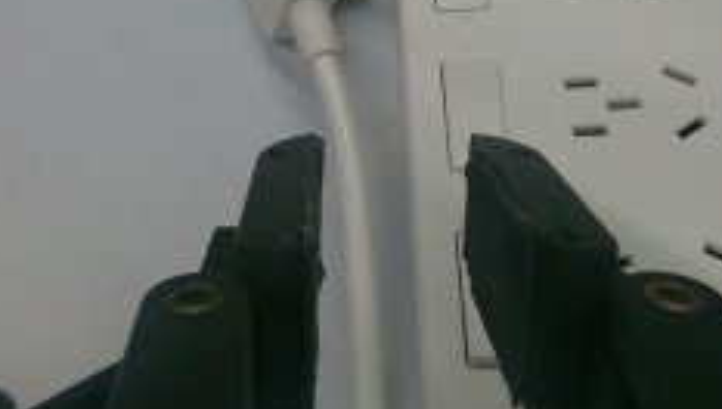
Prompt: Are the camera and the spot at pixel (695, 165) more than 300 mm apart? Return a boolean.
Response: False

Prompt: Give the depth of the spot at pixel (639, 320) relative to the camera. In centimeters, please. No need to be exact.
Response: 7 cm or so.

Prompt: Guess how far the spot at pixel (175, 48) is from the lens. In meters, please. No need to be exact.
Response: Depth: 0.20 m.

